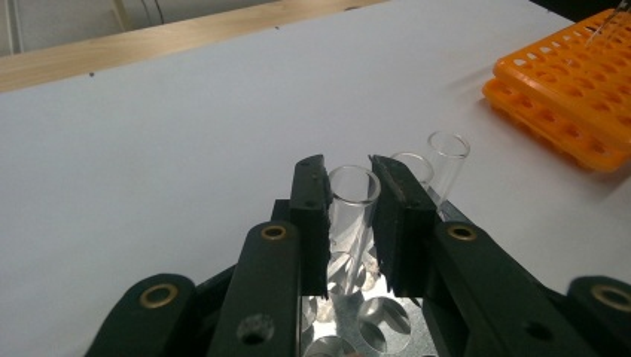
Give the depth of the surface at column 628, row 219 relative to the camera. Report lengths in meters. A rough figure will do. Estimated at 0.25 m.
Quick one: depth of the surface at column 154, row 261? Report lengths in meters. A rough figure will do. It's about 0.19 m away.
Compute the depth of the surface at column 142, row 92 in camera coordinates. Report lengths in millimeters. That's 290 mm.
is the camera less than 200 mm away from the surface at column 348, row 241 Yes
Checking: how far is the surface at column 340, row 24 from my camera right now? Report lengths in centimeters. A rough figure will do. About 40 cm from the camera.
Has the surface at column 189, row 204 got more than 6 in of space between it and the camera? Yes
